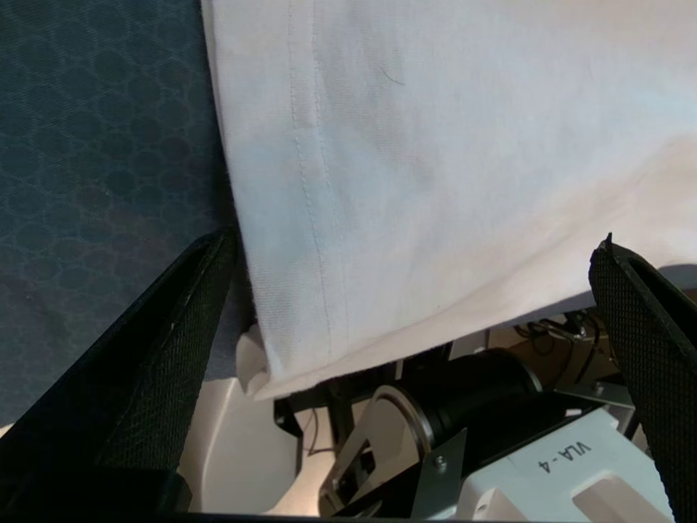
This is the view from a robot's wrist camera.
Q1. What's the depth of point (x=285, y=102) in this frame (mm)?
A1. 128 mm.

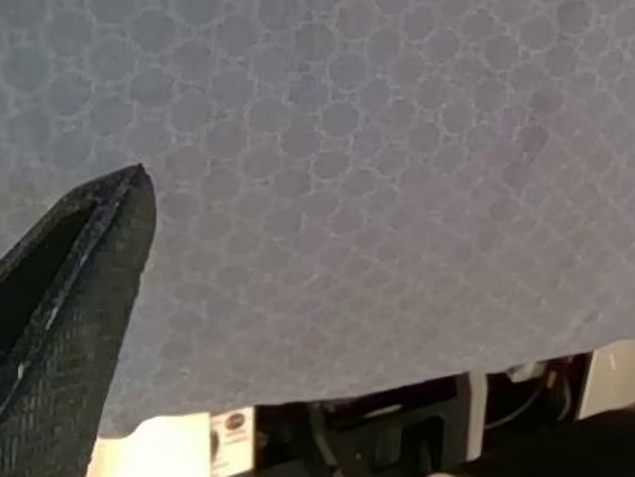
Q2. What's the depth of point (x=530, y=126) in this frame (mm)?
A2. 203 mm.

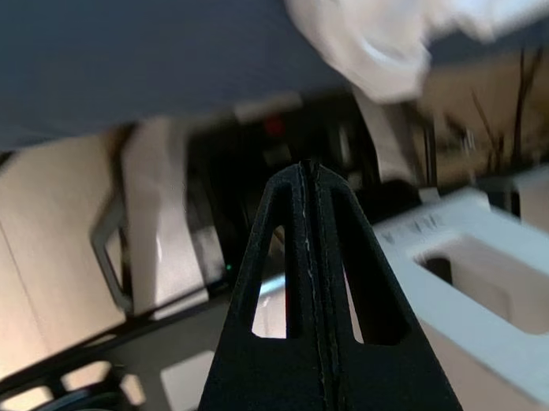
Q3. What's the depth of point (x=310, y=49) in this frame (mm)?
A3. 403 mm.

